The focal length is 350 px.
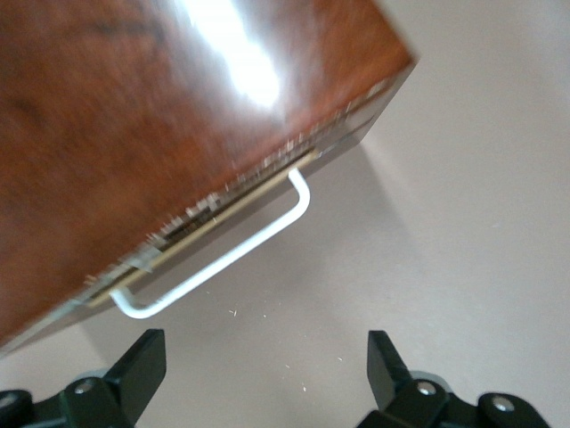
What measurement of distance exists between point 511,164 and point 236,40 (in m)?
0.350

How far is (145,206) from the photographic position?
20.0 centimetres

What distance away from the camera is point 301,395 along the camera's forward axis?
1.315 feet

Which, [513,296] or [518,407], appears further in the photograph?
[513,296]

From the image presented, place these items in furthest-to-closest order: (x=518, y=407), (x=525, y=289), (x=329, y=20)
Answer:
(x=525, y=289) → (x=329, y=20) → (x=518, y=407)

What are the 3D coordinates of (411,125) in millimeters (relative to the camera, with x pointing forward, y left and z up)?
(400, -144, 108)

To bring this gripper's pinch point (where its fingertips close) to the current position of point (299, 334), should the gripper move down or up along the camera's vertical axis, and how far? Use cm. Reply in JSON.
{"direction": "down", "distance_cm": 7.4}

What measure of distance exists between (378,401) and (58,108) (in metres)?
0.229

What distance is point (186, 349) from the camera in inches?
16.04

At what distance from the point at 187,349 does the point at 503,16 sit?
53.8cm

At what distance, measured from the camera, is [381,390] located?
12.8cm

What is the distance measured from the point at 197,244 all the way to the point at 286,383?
0.634ft

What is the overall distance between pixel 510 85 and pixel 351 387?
396mm

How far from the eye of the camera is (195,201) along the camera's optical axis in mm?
199

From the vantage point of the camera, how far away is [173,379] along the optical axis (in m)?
0.408

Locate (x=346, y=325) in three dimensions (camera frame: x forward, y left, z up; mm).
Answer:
(399, -67, -125)

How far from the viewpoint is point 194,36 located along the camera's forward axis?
0.200m

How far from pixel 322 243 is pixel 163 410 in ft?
0.901

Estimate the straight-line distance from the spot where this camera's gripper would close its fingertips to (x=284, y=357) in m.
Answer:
0.258

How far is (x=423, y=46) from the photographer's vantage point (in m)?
0.402

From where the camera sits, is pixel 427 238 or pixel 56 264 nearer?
pixel 56 264

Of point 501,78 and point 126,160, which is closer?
point 126,160

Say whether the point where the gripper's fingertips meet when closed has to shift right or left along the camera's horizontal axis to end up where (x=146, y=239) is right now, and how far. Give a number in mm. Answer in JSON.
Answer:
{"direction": "left", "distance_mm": 72}

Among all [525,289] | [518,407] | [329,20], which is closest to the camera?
[518,407]

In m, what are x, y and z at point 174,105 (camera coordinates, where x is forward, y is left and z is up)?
(0.200, 0.066, 0.065)

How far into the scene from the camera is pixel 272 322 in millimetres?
403

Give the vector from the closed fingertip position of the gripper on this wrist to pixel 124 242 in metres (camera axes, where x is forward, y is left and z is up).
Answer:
(0.036, 0.085, 0.048)
